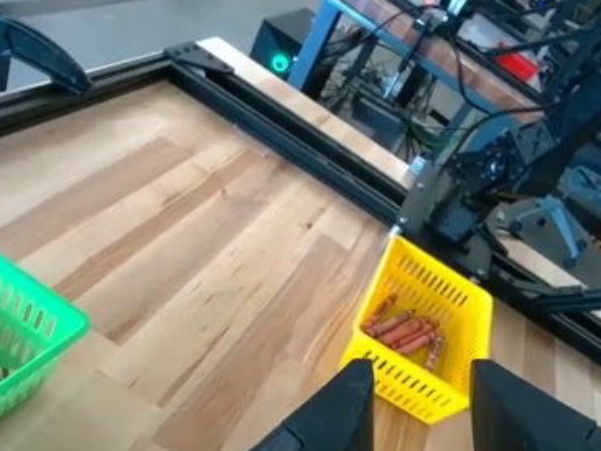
Q: How far forward is the green bin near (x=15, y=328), measured from the fingertips along where the gripper points in cm? Just the number.
A: 16.6
Q: Sideways adjustment for the green bin in cm?
A: left 20.8
